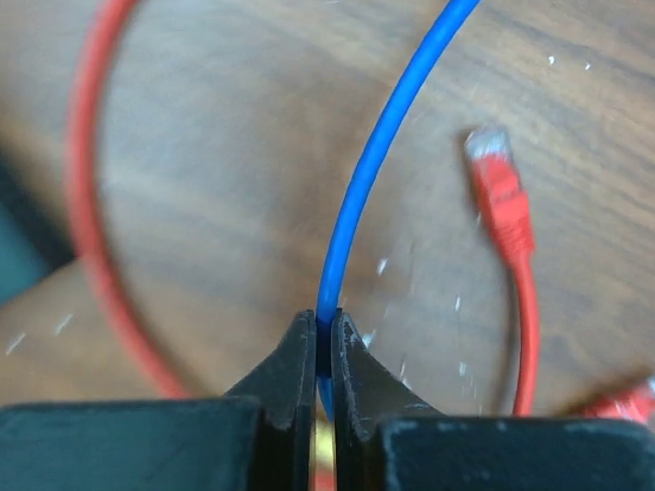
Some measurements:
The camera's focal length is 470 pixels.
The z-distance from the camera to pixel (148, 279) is 6.8 inches.
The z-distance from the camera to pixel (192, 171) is 6.4 inches.
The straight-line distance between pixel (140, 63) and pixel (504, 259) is 5.5 inches.
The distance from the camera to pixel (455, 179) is 6.3 inches.
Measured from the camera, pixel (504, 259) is 6.6 inches away.
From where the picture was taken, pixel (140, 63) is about 6.0 inches away.
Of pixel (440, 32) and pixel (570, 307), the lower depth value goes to pixel (440, 32).
